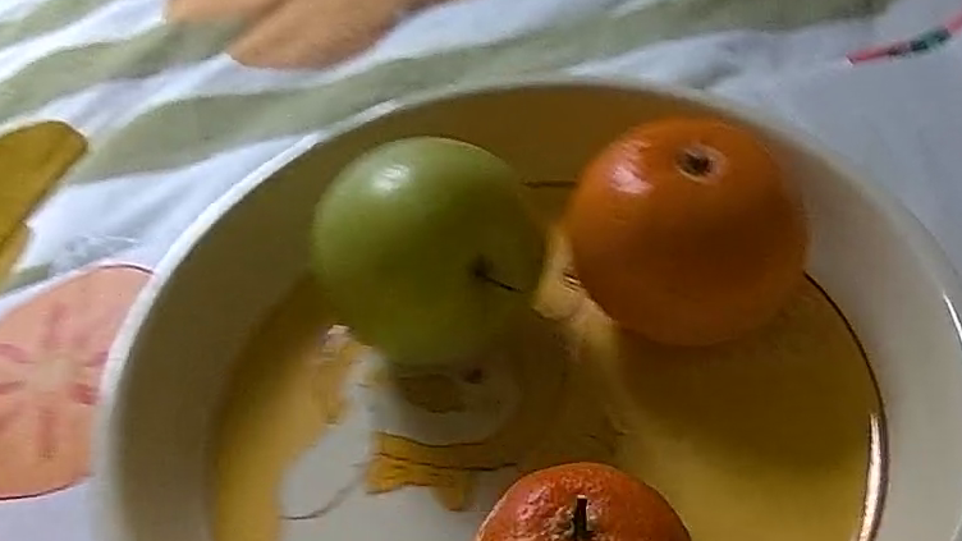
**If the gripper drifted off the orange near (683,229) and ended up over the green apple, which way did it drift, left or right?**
left

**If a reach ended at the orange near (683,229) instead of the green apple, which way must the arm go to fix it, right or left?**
left

